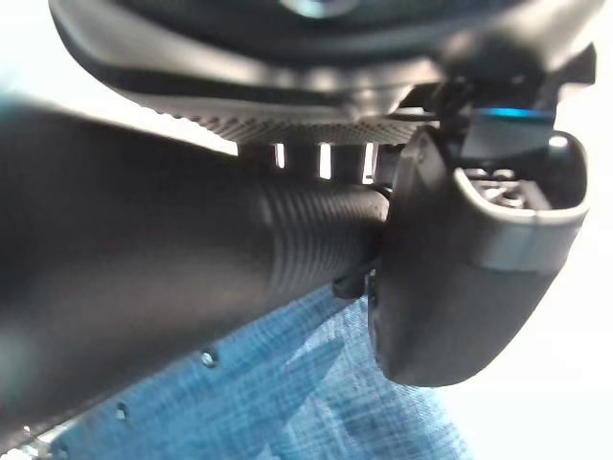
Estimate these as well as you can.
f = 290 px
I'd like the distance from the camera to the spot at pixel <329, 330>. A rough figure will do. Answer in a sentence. It's roughly 6 inches from the lens.
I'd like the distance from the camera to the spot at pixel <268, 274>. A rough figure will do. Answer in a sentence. It's roughly 2 inches from the lens.
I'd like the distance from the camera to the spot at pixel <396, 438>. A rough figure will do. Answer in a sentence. It's roughly 6 inches from the lens.
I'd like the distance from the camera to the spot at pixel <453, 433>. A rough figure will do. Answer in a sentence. It's roughly 5 inches from the lens.
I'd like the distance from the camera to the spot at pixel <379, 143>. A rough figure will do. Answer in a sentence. It's roughly 4 inches from the lens.
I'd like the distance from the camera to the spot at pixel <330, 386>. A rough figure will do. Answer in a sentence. It's roughly 6 inches from the lens.
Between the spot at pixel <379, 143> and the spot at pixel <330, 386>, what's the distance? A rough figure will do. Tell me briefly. Best guess: 5 inches.
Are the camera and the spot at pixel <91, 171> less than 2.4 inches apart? yes
